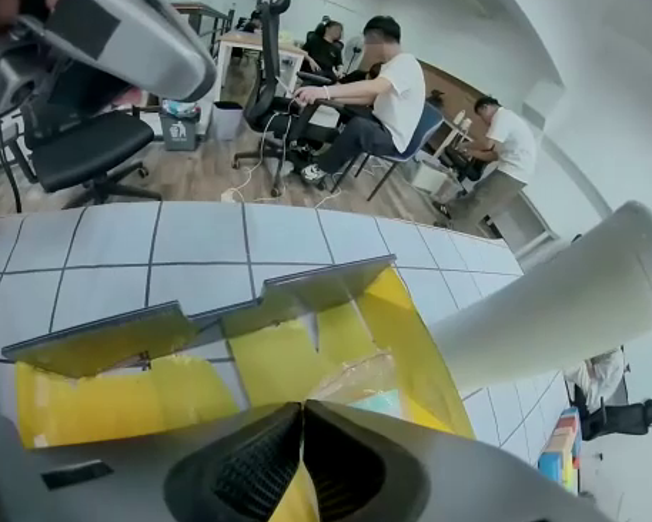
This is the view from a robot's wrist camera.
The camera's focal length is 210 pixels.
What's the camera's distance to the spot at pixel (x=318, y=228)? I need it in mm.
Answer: approx. 200 millimetres
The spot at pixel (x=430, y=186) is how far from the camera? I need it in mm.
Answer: approx. 2328 millimetres
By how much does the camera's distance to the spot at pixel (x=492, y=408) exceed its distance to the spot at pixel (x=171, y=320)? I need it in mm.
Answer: approx. 91 millimetres
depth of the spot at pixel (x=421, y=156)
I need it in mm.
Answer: approx. 2247 millimetres
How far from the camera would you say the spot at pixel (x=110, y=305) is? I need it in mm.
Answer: approx. 95 millimetres
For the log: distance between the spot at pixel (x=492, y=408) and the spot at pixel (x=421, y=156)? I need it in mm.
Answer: approx. 2616 millimetres
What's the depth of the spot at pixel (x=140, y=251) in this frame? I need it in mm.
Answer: approx. 123 millimetres
